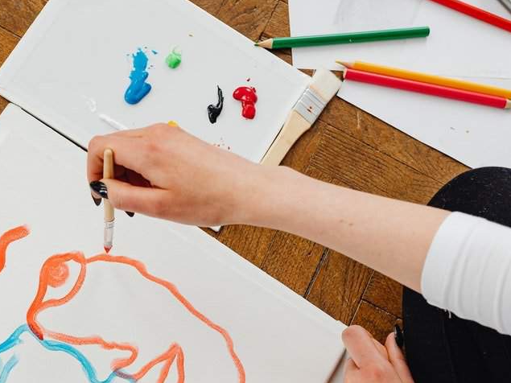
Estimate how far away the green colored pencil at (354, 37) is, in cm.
95.6
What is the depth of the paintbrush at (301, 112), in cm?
94.2
